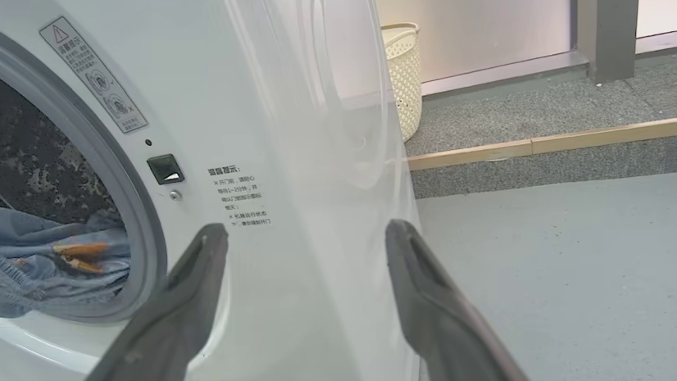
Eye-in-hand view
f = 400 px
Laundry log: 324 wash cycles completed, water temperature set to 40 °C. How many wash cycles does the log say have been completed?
324 wash cycles

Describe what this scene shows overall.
A white front-loading washing machine fills the left side, with laundry visible through its round opening and printed notices on its front. To the right is a pale floor with a raised grey ledge that has a light brown edge. Two dark gripper fingers reach in from the bottom.

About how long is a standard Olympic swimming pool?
An Olympic swimming pool is 50 metres long.

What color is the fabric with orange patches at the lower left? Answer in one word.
Blue

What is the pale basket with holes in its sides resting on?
It is resting on the raised grey ledge.

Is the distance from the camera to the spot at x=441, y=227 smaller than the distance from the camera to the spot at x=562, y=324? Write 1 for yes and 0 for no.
0

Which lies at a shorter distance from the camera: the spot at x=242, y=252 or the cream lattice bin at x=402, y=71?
the spot at x=242, y=252

